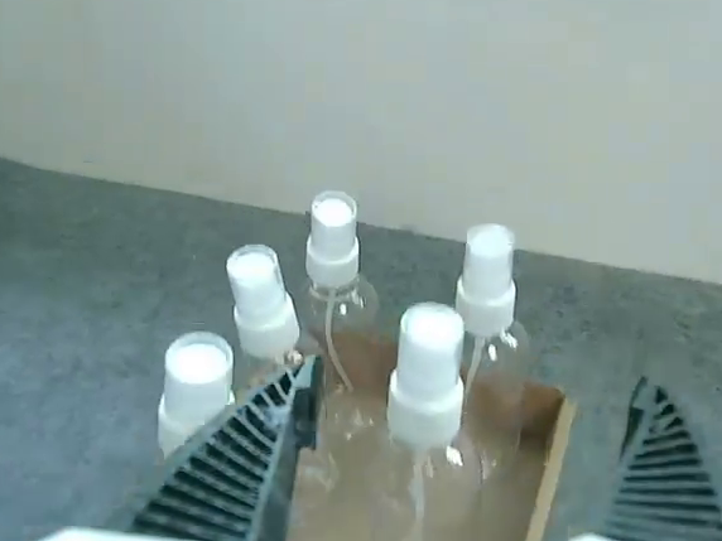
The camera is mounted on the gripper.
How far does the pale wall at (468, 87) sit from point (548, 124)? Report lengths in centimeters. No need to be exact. 6 cm.
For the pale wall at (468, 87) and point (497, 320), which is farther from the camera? The pale wall at (468, 87).
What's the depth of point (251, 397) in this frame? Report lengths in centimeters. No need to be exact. 11 cm.
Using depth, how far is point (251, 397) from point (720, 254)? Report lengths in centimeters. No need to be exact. 37 cm.
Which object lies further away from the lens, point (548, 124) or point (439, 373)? Point (548, 124).
